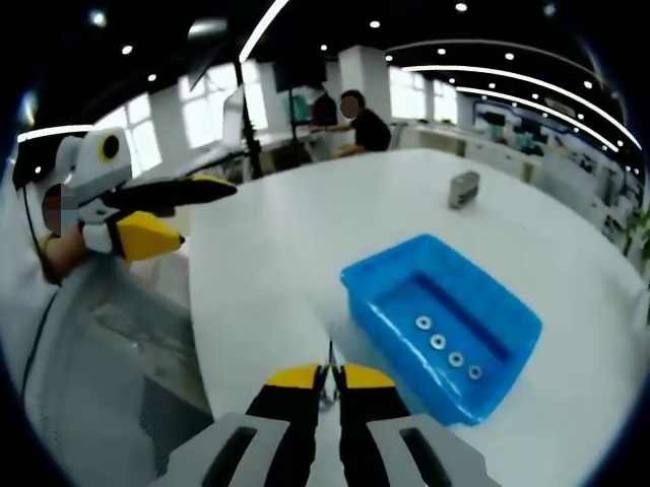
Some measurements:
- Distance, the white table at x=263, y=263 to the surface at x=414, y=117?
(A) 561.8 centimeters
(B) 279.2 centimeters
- (A) 561.8 centimeters
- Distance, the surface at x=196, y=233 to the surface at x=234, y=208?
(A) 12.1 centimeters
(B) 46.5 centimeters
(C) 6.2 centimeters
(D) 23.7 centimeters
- (A) 12.1 centimeters
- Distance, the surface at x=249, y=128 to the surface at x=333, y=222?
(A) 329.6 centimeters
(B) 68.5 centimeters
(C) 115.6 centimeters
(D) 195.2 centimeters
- (B) 68.5 centimeters
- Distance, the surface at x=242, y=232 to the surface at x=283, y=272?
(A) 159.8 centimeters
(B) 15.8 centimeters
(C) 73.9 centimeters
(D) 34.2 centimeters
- (B) 15.8 centimeters
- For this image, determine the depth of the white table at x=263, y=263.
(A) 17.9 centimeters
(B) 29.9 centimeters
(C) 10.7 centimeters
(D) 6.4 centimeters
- (B) 29.9 centimeters
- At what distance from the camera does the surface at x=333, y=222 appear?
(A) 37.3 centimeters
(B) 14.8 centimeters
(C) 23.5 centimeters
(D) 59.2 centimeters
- (A) 37.3 centimeters
